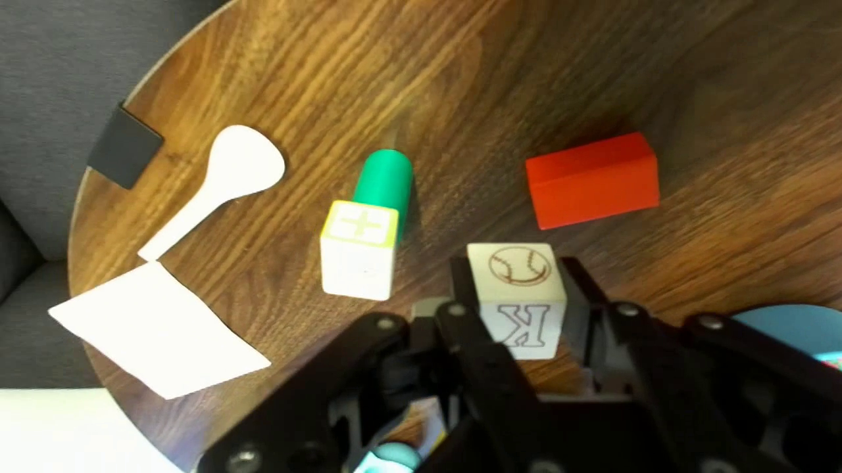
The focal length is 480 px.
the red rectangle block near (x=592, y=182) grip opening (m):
0.039
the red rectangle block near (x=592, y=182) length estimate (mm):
59
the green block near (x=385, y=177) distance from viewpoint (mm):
244
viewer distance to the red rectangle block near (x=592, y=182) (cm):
23.4
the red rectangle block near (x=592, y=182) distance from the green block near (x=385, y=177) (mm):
101
